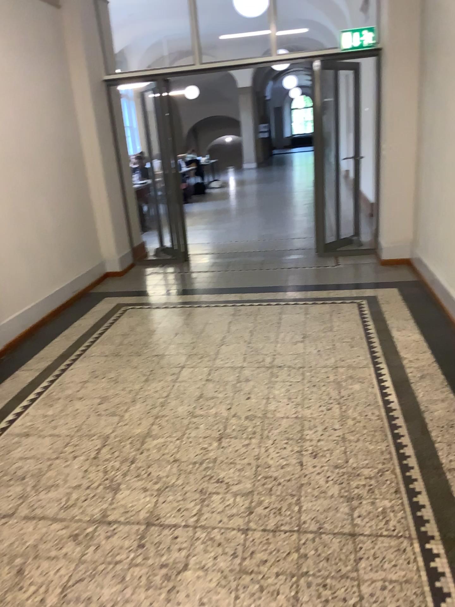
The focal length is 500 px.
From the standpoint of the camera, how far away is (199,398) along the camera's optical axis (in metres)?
2.96

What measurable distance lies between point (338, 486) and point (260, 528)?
1.32 ft

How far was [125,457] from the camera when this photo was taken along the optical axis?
246 centimetres

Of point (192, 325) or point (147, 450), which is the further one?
point (192, 325)

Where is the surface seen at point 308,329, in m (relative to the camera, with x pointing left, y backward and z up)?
(-0.62, -3.80, -0.25)

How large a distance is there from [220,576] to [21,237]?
3.30 metres

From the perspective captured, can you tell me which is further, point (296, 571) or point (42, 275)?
point (42, 275)

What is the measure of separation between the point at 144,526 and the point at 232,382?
4.06 ft

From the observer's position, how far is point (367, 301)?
4.27 meters

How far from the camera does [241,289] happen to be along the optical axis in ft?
16.0

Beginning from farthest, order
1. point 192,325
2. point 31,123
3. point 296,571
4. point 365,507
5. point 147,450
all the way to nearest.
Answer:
1. point 31,123
2. point 192,325
3. point 147,450
4. point 365,507
5. point 296,571

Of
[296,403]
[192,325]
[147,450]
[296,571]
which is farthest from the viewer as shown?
[192,325]

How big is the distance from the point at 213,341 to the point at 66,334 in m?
1.28

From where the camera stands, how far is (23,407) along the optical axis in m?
3.03

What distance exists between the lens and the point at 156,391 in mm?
3090

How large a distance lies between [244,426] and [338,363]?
0.92 m

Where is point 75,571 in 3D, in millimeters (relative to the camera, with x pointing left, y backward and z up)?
(545, -1821, -992)

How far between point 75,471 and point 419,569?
1.53 meters

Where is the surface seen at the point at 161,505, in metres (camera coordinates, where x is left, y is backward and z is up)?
(0.27, -2.11, -0.87)

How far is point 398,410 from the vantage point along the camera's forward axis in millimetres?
2646

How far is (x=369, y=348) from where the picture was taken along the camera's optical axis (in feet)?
11.2

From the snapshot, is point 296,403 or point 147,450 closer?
point 147,450

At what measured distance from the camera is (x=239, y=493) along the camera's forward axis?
215cm
